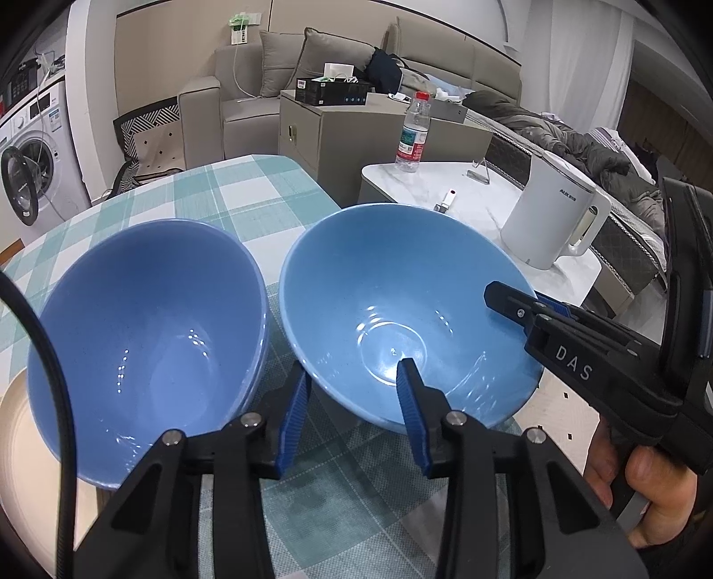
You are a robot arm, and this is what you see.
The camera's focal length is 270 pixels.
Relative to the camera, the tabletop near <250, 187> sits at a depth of 362 millimetres.
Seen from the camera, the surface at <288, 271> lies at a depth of 148 millimetres.
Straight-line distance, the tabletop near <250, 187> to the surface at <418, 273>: 287 millimetres.
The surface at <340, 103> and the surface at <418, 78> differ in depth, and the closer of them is the surface at <340, 103>.
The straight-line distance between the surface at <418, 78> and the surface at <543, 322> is 1622 millimetres.
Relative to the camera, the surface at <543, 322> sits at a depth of 99 millimetres.
